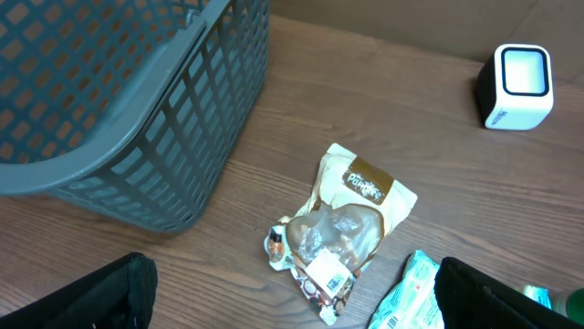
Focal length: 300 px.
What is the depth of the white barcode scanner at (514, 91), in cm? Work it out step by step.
Actual span ≈ 14.4 cm
Edge pixels: (511, 43), (517, 130)
Span in the image = √((517 − 511)² + (130 − 43)²) = 87 px
Depth = focal length × actual span / span in the image = 300 × 14.4 / 87 = 49.7 cm
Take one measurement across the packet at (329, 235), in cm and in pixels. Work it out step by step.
Actual span ≈ 20.8 cm
Edge pixels: (297, 284), (375, 168)
Span in the image = √((375 − 297)² + (284 − 168)²) = 140 px
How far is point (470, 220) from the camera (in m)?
0.440
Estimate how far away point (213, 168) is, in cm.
39.6
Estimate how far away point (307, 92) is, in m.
0.560
